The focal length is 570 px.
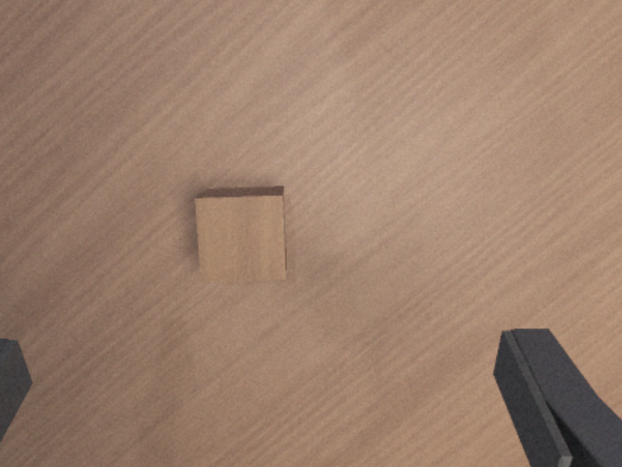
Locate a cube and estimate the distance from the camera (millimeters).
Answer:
(242,234), 212 millimeters

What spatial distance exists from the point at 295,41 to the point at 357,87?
0.031 metres

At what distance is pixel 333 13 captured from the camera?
22.9 cm

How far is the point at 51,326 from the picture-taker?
25.0 cm

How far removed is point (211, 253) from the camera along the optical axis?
8.40 inches

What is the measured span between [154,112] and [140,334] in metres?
0.097

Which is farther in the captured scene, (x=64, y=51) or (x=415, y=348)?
(x=415, y=348)

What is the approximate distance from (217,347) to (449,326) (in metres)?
0.104

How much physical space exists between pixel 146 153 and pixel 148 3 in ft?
0.193

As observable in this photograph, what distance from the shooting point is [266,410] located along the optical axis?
0.261m

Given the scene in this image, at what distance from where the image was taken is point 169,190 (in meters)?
0.240

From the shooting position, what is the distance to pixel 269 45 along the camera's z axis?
231mm

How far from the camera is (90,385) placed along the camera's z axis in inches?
10.07

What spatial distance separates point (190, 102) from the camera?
0.234 metres

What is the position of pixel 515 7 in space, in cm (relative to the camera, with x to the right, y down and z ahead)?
(8.2, -9.1, 23.1)

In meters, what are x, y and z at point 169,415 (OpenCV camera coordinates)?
(-0.064, 0.083, 0.260)

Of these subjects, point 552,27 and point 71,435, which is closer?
point 552,27
